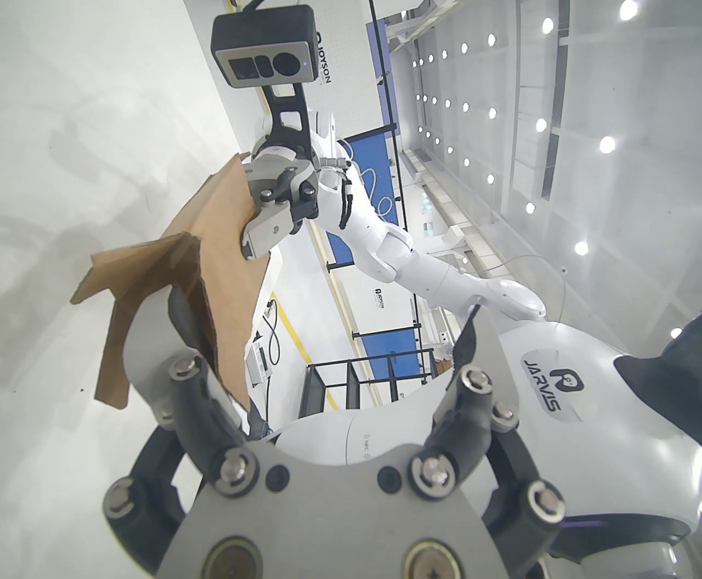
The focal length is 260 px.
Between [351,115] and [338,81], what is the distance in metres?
0.30

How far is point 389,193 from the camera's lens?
9.529 feet

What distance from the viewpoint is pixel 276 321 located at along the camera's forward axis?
6.506 feet

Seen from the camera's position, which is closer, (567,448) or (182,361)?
(182,361)

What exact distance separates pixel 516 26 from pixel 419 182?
10.344 ft

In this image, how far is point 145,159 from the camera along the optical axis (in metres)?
0.33

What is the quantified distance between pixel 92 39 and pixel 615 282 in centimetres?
474.3

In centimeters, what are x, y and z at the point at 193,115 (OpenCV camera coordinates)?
(-24.7, -31.0, 43.9)

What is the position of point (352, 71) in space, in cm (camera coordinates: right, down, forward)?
(15.4, -203.1, 230.2)

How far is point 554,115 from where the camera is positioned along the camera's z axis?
3.33m

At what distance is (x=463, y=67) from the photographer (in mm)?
4737

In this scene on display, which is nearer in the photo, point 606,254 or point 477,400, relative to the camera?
point 477,400

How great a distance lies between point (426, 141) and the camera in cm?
639.3

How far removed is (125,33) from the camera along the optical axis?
305 millimetres

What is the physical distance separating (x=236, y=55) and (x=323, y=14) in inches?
116.25

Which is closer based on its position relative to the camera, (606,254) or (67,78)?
(67,78)

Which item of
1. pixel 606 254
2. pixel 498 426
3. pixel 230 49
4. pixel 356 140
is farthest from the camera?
pixel 606 254

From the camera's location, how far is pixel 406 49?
5504 millimetres

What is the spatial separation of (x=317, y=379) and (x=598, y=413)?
2281mm

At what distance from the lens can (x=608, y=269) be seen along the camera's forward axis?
3138 mm

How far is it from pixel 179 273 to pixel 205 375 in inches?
2.38

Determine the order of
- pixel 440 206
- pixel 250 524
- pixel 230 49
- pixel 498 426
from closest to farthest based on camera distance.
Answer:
1. pixel 250 524
2. pixel 498 426
3. pixel 230 49
4. pixel 440 206

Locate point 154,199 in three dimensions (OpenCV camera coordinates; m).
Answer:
(-0.239, -0.125, 0.336)
